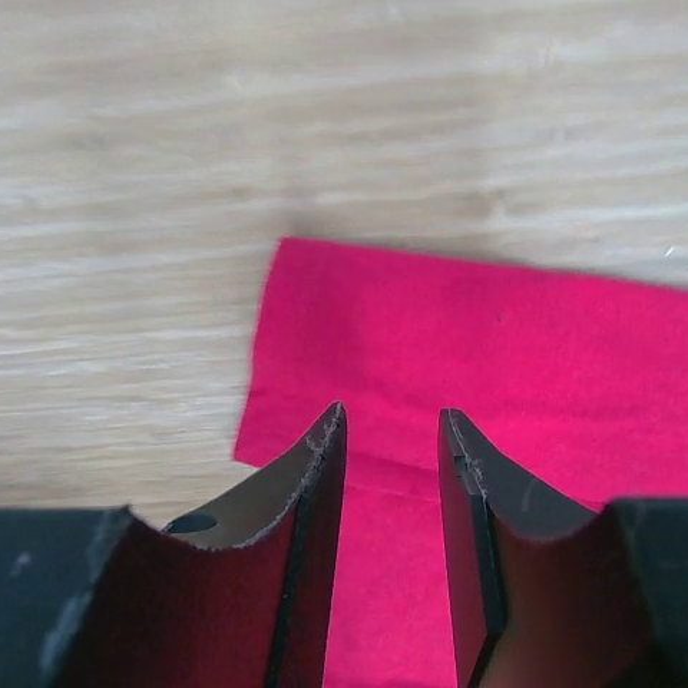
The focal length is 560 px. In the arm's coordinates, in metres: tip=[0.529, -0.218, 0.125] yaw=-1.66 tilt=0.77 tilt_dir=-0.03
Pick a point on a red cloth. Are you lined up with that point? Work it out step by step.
Red cloth: pixel (615, 386)
Where the gripper would land, going straight down: (408, 367)
Error right in the picture ~ 0.087 m
Error up in the picture ~ -0.006 m
Picture right, in the arm's axes = (cos(yaw), sin(yaw)) = (cos(-1.66), sin(-1.66)) = (-0.089, -0.996)
Picture up, in the arm's axes = (-sin(yaw), cos(yaw)) = (0.996, -0.089)
Move = error right * picture right + error up * picture up = 0.087 * (-0.089, -0.996) + (-0.006) * (0.996, -0.089) = (-0.014, -0.086) m
New position = tip + move = (0.529, -0.218) + (-0.014, -0.086) = (0.515, -0.304) m
Length of the move = sqrt((-0.014)**2 + (-0.086)**2) = 0.087 m
Lined up (within 0.02 m)? 0.087 >= 0.02, so no
